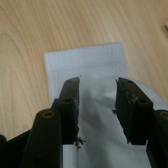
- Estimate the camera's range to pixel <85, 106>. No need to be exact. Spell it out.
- twelve centimetres
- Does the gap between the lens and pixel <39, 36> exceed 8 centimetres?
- yes
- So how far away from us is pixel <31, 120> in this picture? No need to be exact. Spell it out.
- thirteen centimetres
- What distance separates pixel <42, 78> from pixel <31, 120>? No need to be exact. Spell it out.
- four centimetres
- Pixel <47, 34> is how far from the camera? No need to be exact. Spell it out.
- fourteen centimetres
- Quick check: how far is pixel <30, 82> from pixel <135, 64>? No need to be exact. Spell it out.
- ten centimetres
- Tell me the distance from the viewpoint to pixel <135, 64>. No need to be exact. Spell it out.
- fifteen centimetres
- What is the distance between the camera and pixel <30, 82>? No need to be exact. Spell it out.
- thirteen centimetres
